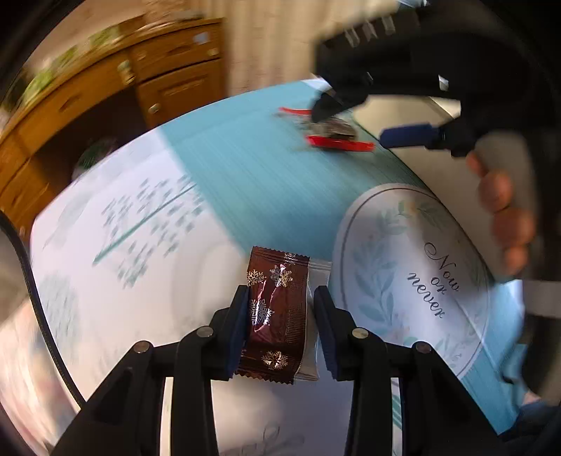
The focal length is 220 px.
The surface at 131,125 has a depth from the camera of 792 mm.
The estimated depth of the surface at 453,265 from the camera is 160 mm.
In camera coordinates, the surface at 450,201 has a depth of 181 mm.
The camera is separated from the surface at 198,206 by 156 mm.
